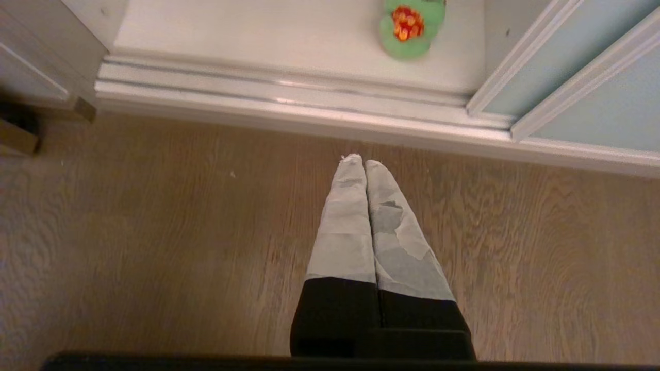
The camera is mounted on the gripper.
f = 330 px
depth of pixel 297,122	0.68 meters.
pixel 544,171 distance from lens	0.71 meters.
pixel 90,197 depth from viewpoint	0.66 meters.
